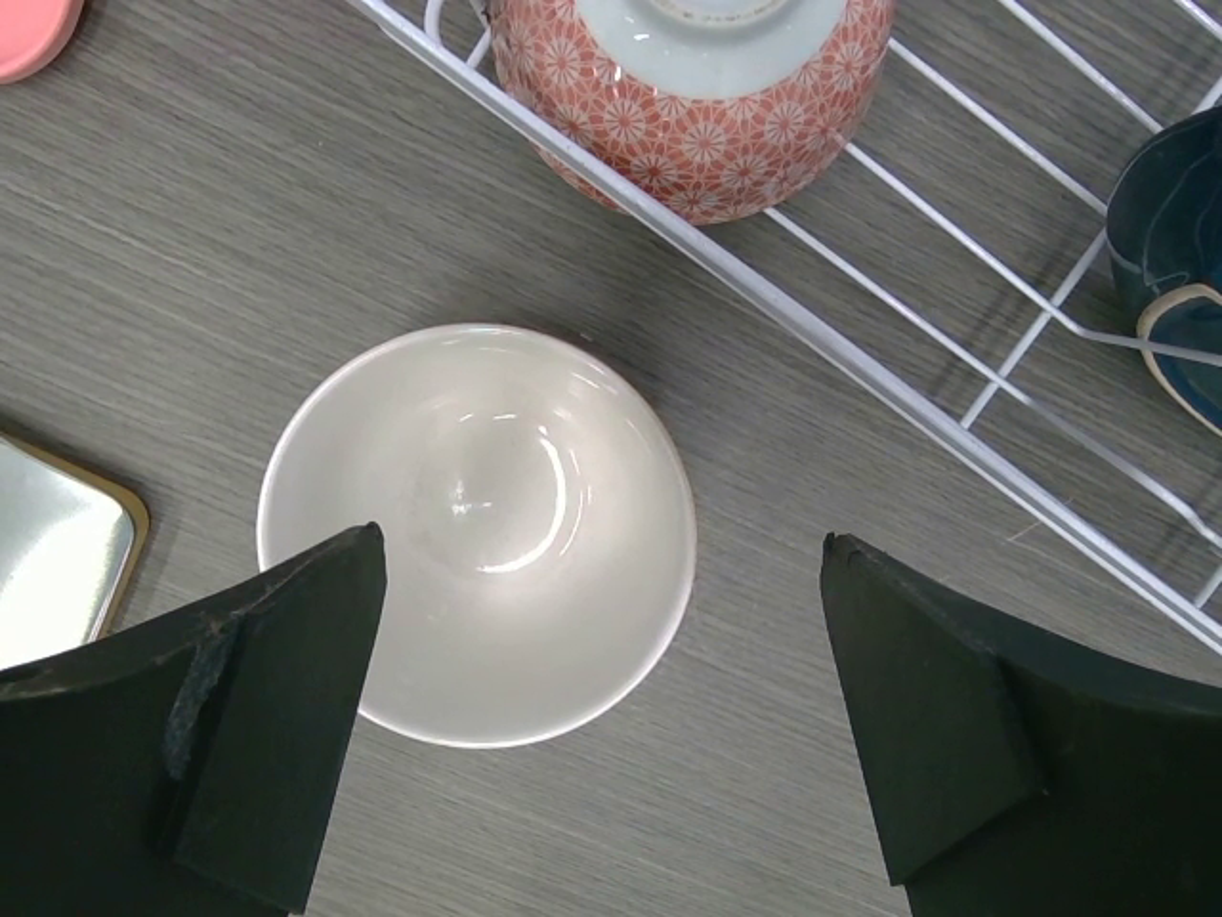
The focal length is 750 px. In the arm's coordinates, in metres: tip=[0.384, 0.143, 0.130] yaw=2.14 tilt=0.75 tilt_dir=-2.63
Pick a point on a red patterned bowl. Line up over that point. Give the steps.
Red patterned bowl: pixel (697, 86)
Where the gripper would land: (589, 476)
Gap right in the image ≈ 0.025 m
Gap up in the image ≈ 0.102 m
Image right, in the arm's axes = (cos(yaw), sin(yaw)) = (cos(2.14), sin(2.14)) = (-0.539, 0.842)
Image up, in the arm's axes = (-sin(yaw), cos(yaw)) = (-0.842, -0.539)
Move = gap right * image right + gap up * image up = 0.025 * (-0.539, 0.842) + 0.102 * (-0.842, -0.539) = (-0.099, -0.034) m
Goal = tip + move = (0.384, 0.143) + (-0.099, -0.034) = (0.285, 0.109) m
Distance to move = sqrt((-0.099)^2 + (-0.034)^2) = 0.105 m
Already lined up (within 0.02 m)? 0.105 >= 0.02, so no
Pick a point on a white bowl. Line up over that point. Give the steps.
White bowl: pixel (478, 526)
Where the gripper would land: (589, 476)
Gap right in the image ≈ -0.037 m
Gap up in the image ≈ -0.019 m
Image right, in the arm's axes = (cos(yaw), sin(yaw)) = (cos(2.14), sin(2.14)) = (-0.539, 0.842)
Image up, in the arm's axes = (-sin(yaw), cos(yaw)) = (-0.842, -0.539)
Move = gap right * image right + gap up * image up = -0.037 * (-0.539, 0.842) + (-0.019) * (-0.842, -0.539) = (0.036, -0.021) m
Goal = tip + move = (0.384, 0.143) + (0.036, -0.021) = (0.420, 0.122) m
Distance to move = sqrt(0.036^2 + (-0.021)^2) = 0.042 m
Already lined up (within 0.02 m)? 0.042 >= 0.02, so no
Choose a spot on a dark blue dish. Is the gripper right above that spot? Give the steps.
Dark blue dish: pixel (1175, 268)
Where the gripper would land: (589, 476)
Gap right in the image ≈ 0.140 m
Gap up in the image ≈ 0.060 m
Image right, in the arm's axes = (cos(yaw), sin(yaw)) = (cos(2.14), sin(2.14)) = (-0.539, 0.842)
Image up, in the arm's axes = (-sin(yaw), cos(yaw)) = (-0.842, -0.539)
Move = gap right * image right + gap up * image up = 0.140 * (-0.539, 0.842) + 0.060 * (-0.842, -0.539) = (-0.126, 0.086) m
Goal = tip + move = (0.384, 0.143) + (-0.126, 0.086) = (0.258, 0.229) m
Distance to move = sqrt((-0.126)^2 + 0.086^2) = 0.153 m
Lined up (within 0.02 m)? 0.153 >= 0.02, so no
